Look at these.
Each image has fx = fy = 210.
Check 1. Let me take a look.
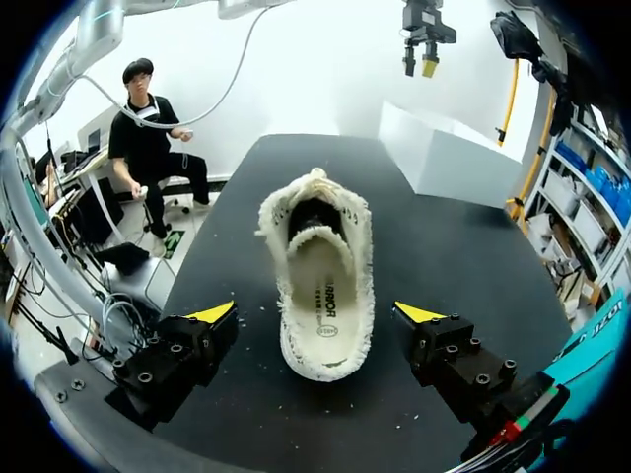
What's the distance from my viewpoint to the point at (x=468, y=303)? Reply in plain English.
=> The depth is 0.204 m.
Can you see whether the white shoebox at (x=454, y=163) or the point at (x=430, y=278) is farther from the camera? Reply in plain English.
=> The white shoebox at (x=454, y=163) is more distant.
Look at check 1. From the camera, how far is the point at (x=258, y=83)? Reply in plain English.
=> About 1.112 m.
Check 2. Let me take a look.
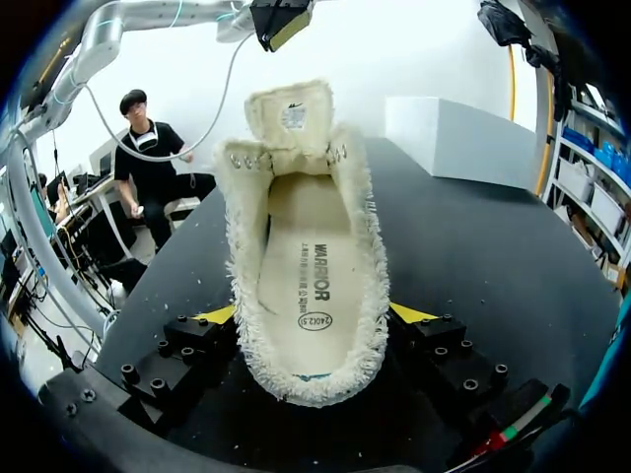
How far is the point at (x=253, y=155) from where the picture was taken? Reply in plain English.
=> It's 0.137 m away.
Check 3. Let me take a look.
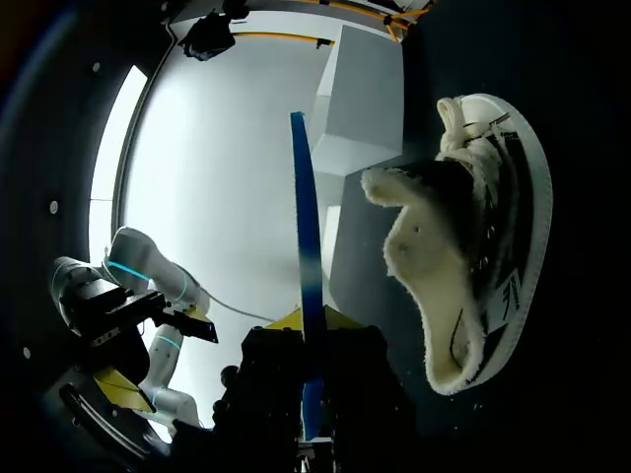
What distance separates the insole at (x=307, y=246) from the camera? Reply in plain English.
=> The insole at (x=307, y=246) sits about 0.088 m away.
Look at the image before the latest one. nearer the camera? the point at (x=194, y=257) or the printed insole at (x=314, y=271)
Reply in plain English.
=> The printed insole at (x=314, y=271) is in front.
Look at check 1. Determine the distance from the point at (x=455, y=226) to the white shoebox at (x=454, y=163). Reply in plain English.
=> About 0.128 m.
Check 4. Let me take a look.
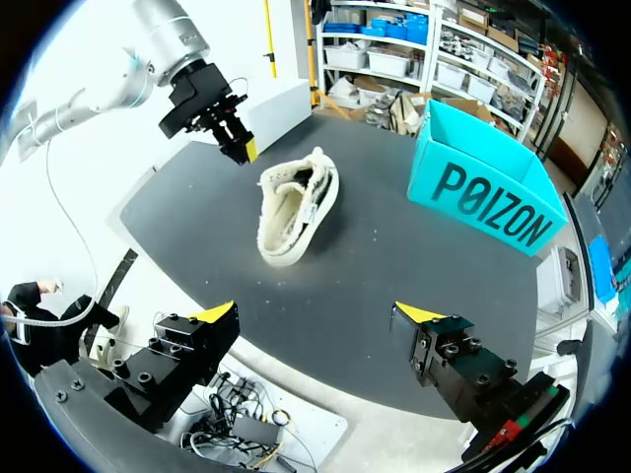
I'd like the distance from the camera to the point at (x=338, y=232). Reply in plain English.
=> The depth is 0.380 m.
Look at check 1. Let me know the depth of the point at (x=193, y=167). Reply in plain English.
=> It's about 1.185 m away.
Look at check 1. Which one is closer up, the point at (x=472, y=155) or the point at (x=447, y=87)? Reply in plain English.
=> The point at (x=472, y=155) is nearer the lens.
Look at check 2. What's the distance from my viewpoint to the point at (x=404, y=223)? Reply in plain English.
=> It's about 0.208 m away.
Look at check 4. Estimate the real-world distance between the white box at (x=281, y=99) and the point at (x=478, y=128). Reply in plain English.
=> Straight line: 0.578 m.
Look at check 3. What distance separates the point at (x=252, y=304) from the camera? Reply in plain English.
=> 1.472 m from the camera.
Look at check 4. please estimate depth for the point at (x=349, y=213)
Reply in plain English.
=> 0.403 m, roughly.
